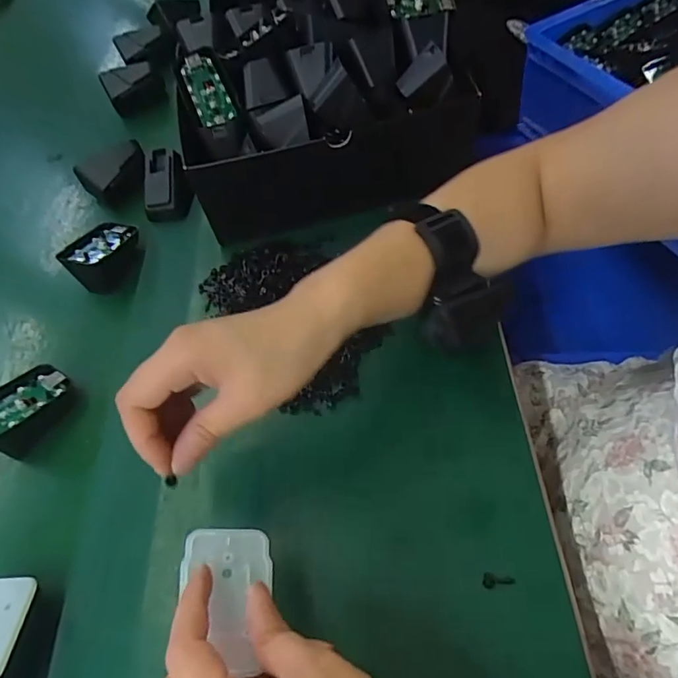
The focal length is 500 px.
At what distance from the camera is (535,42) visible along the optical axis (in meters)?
0.62

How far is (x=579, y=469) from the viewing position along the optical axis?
14.47 inches

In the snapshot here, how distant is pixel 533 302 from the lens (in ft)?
1.95

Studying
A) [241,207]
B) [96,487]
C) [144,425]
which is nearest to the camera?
[144,425]

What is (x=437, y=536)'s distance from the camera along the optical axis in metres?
0.31

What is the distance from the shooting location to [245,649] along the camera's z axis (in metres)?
0.24

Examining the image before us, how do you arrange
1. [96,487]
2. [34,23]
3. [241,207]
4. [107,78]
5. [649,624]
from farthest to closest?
[34,23] → [107,78] → [241,207] → [96,487] → [649,624]

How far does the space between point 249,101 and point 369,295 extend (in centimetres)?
23.9

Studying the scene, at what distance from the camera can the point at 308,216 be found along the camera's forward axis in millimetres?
440

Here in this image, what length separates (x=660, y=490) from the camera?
305mm

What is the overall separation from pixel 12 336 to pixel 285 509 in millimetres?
291

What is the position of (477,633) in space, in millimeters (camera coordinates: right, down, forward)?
(77, 163, 279)

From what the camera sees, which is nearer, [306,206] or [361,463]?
[361,463]

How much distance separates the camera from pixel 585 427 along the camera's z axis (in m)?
0.39

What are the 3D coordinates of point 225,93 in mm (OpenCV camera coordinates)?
(-99, -214, 441)

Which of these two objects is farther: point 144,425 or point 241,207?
point 241,207

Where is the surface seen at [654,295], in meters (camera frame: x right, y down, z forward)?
(0.359, -0.050, 0.574)

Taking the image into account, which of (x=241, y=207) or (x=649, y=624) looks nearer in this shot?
(x=649, y=624)

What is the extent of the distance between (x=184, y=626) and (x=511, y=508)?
19.3cm

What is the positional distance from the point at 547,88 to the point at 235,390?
62.4cm

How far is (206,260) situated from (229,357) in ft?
0.85

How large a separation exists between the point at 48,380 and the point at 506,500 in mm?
335

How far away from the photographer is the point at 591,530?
0.34 metres
